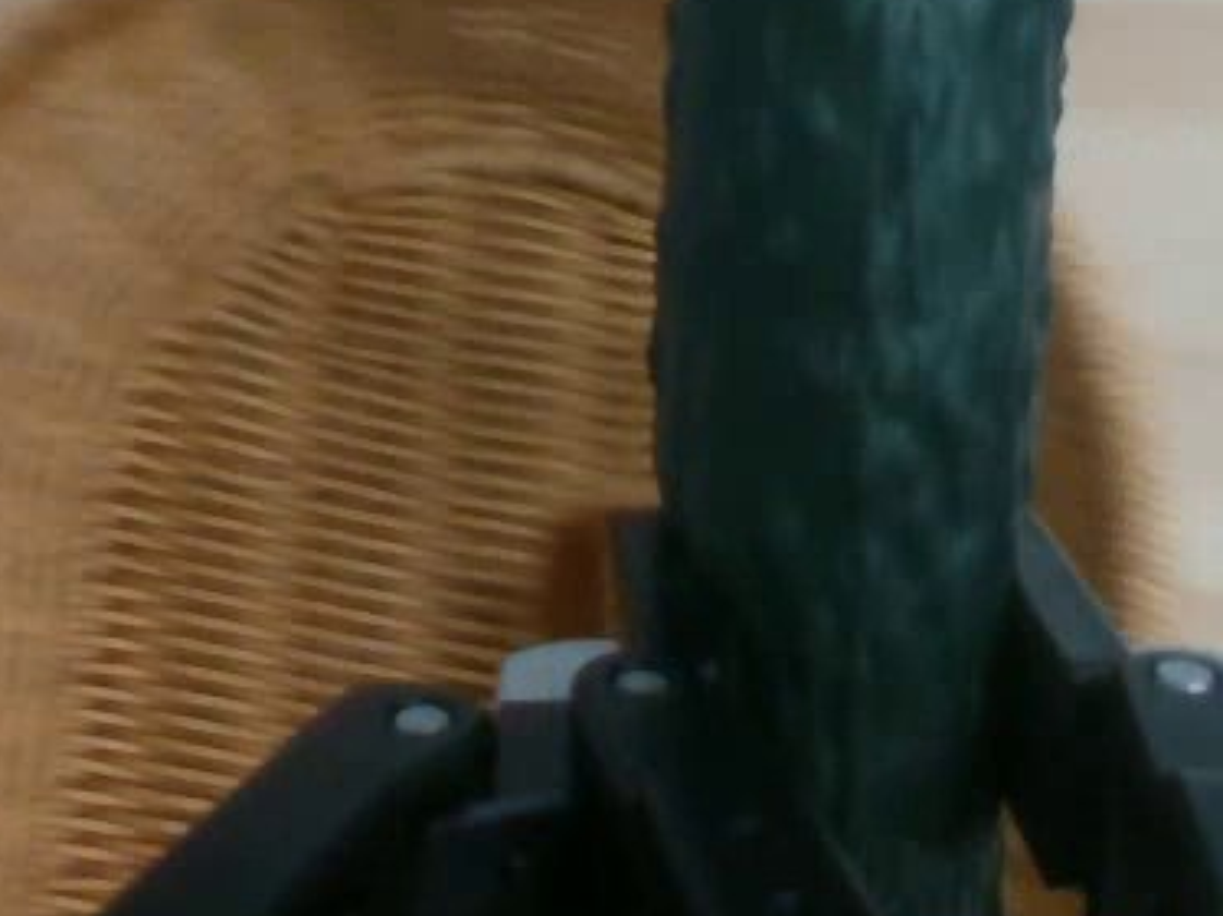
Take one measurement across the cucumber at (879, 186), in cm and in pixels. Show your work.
Actual size ≈ 2.9 cm
Opposite edges: (672, 167), (1050, 203)
Size in pixels = √((1050 − 672)² + (203 − 167)²) = 380 px
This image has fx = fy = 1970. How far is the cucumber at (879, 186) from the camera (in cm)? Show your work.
Distance from the camera = focal length × actual size / size in pixels = 1970 × 2.9 / 380 = 15.0 cm
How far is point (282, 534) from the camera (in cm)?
42.7
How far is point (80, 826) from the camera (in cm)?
40.8
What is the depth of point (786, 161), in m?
0.147
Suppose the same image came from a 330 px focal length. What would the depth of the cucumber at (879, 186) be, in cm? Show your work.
Distance from the camera = focal length × actual size / size in pixels = 330 × 2.9 / 380 = 2.5 cm
